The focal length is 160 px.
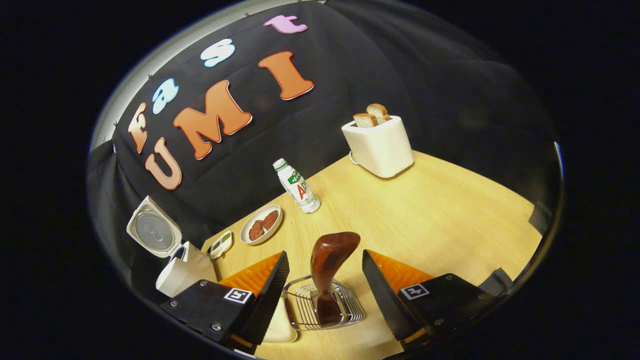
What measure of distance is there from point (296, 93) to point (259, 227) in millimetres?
629

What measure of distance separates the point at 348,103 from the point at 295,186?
0.526m

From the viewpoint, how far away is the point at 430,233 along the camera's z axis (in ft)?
0.677

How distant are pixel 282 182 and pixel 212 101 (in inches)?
22.55

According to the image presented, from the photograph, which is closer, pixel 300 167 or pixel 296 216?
pixel 296 216

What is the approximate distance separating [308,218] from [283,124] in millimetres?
465

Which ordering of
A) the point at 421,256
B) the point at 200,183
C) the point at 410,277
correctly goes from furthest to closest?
1. the point at 200,183
2. the point at 421,256
3. the point at 410,277

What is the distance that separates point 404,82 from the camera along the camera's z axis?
1.988ft

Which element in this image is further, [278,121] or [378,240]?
[278,121]

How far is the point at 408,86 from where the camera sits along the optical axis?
608mm

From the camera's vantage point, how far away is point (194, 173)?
642mm

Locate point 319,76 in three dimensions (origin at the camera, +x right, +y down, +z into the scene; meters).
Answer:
(-0.006, -0.545, 0.567)

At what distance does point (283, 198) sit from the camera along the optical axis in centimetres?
64.3

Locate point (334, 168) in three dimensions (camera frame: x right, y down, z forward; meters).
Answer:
(0.055, -0.064, 0.618)

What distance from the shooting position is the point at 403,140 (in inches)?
12.73

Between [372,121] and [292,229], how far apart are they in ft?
1.229

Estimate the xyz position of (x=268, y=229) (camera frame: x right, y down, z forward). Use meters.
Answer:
(-0.162, 0.165, 0.463)

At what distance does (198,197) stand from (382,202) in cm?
91.2

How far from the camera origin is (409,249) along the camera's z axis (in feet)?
0.678

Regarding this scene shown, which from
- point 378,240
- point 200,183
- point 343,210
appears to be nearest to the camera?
point 378,240

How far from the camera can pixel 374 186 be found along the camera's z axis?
15.58 inches

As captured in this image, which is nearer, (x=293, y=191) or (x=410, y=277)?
(x=410, y=277)

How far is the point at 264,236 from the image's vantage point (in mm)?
425
